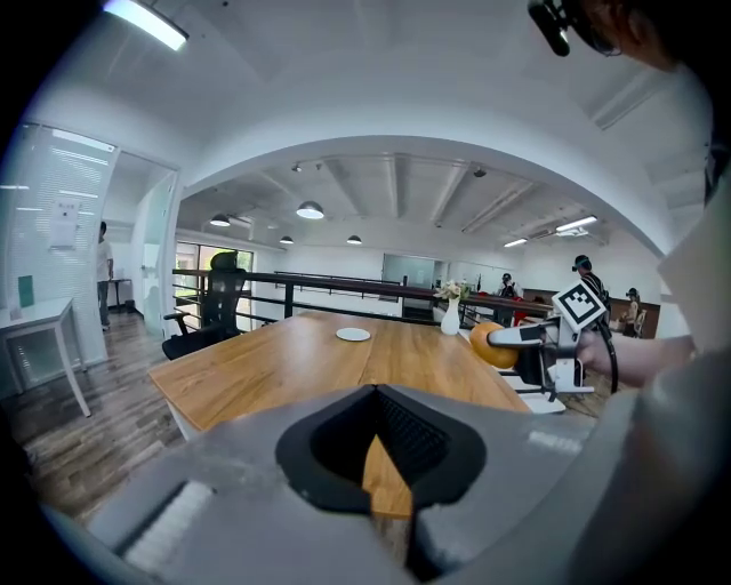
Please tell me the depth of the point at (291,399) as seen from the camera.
0.350 m

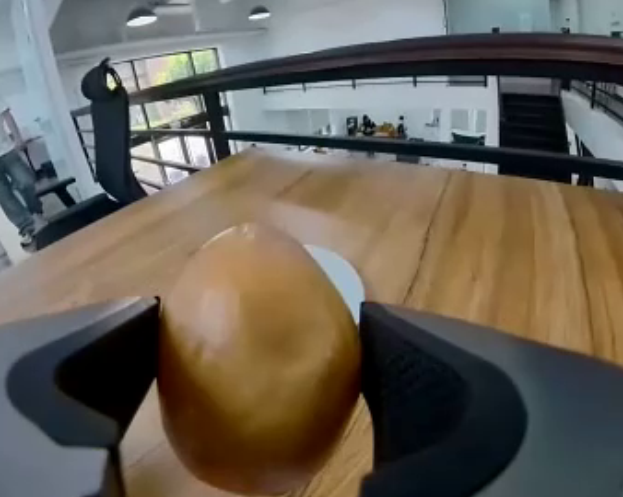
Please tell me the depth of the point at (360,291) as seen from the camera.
0.304 m

